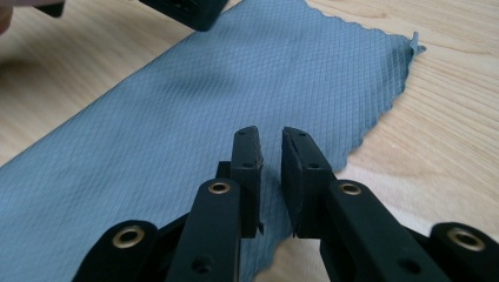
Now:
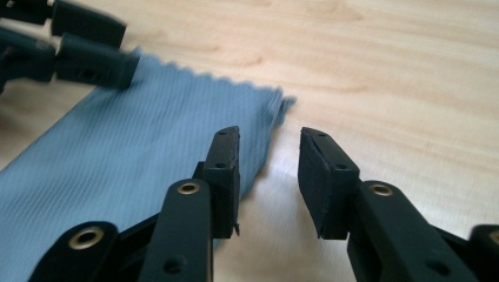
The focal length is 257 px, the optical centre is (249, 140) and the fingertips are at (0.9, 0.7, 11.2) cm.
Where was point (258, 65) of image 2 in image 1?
[383, 18]
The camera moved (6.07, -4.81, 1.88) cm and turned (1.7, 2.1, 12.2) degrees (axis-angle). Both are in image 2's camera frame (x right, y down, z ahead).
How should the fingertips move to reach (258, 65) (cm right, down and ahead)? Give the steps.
Match in image 1: (383, 18)
Lens distortion: small
Corrected for the turn = (383, 18) rotated by (-1.7, -2.1, -12.2) degrees = (343, 5)
Disparity in x = 343 - 258 = 85 px
Pixels from centre = 343 - 249 = 94 px
Depth = (focal length * move right - pixels from centre * move ahead) / disparity = (257 * 6.07 - 94 * 1.88) / 85 = (1559.99 - 176.72) / 85 = 1383.27 / 85 = 16.3 cm
Right of the camera = (x - centre x) * depth / focal length = (258 - 249) * 16.3 / 257 = 0.6 cm
Down from the camera = (y - centre y) * depth / focal length = (65 - 140) * 16.3 / 257 = -4.8 cm
Offset = (right, down, depth) - fingertips = (0.6, -4.8, 16.3) - (0.9, 0.7, 11.2) = (-0.3, -5.5, 5.1) cm
Between the fingers? no
